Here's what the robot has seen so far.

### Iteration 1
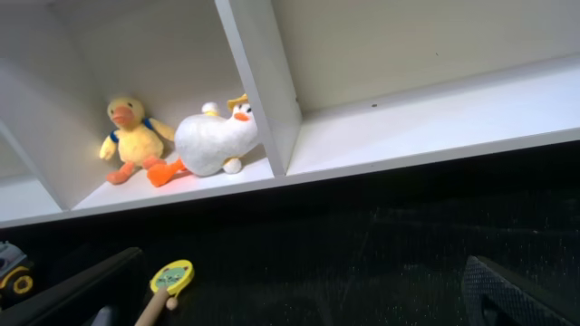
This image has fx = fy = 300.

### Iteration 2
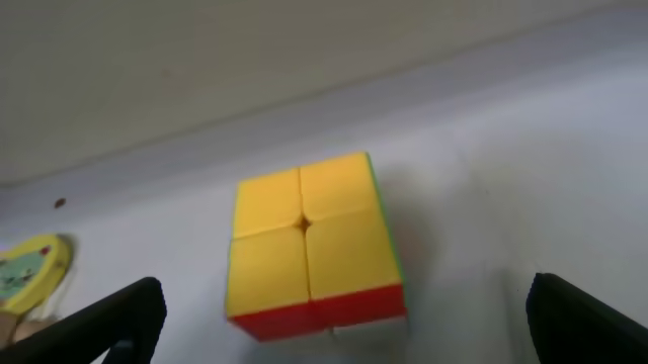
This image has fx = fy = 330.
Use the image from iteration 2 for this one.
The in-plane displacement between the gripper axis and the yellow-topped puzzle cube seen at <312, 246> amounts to 4mm left and 4mm up.
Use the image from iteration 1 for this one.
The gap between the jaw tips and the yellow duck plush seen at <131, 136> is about 430mm.
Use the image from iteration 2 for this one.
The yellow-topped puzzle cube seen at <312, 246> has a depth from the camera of 110mm.
